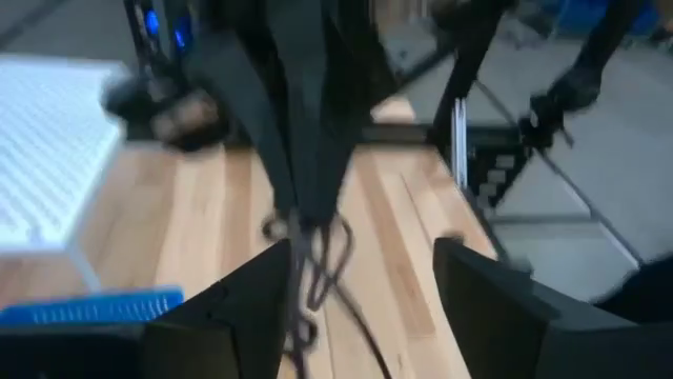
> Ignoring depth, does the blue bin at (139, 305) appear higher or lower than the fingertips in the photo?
lower
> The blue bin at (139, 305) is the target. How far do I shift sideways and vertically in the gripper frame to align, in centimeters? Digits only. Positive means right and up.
[-21.3, -16.9]
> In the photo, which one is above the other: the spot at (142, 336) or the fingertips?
the fingertips
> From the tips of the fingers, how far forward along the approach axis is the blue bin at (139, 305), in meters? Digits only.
0.186
